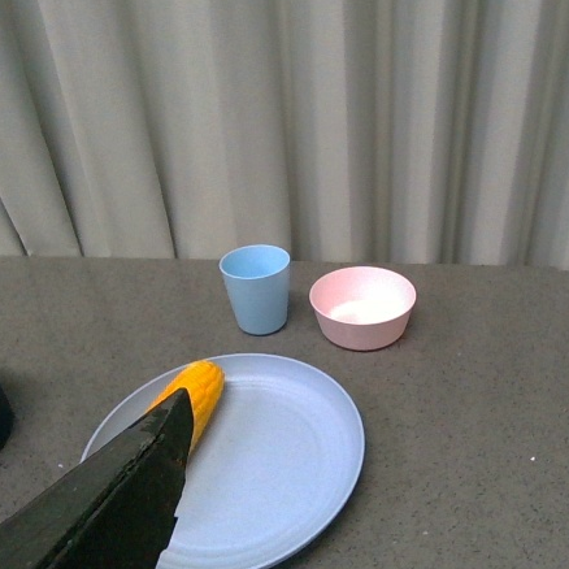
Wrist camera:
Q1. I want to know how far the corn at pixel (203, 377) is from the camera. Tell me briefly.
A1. Depth: 467 millimeters.

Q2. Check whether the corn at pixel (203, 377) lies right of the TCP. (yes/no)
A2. No.

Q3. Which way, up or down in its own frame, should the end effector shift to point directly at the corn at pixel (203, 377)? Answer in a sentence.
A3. You'd move down.

